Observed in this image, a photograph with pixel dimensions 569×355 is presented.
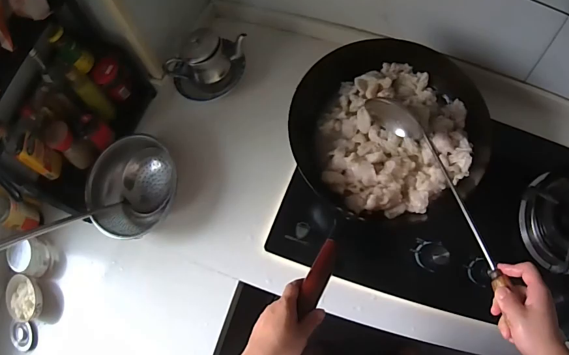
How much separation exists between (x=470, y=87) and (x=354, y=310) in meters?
0.462

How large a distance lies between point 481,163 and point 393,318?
0.334 m

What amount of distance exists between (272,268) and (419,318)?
0.298 m

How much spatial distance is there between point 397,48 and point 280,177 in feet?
1.181

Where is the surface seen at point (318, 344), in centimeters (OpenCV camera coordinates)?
(9.8, 55.8, 125.8)

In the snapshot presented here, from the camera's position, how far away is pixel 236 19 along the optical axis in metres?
0.951

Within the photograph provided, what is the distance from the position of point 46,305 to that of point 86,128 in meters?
0.420

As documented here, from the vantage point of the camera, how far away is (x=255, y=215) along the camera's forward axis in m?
0.814

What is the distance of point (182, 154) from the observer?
0.882 meters

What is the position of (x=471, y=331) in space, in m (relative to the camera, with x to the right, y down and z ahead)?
(0.350, 0.305, 0.677)

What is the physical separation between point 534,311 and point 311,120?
47.0cm

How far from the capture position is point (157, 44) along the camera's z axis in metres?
0.821

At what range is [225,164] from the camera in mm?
872

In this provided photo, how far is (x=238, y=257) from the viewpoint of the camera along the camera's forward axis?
0.775 m

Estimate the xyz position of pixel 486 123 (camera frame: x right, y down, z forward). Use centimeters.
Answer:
(34.0, -9.1, 61.4)

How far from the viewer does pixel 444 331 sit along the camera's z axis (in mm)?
687

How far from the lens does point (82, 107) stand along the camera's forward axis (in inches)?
32.51

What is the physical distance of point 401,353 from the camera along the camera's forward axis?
1184mm
